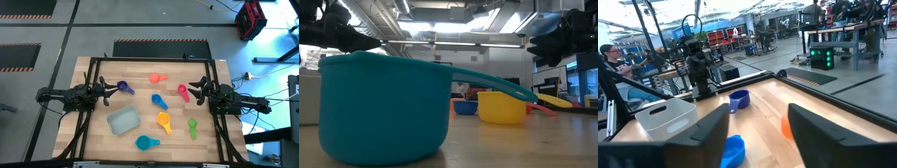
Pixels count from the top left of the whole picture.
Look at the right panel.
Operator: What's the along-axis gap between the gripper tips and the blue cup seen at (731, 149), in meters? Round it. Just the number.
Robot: 0.17
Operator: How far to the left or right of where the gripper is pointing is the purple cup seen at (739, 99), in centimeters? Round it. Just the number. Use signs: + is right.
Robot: -3
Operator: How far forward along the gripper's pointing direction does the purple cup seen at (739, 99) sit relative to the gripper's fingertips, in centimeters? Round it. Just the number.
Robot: 37
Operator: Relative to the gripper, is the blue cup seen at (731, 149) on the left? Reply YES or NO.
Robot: YES
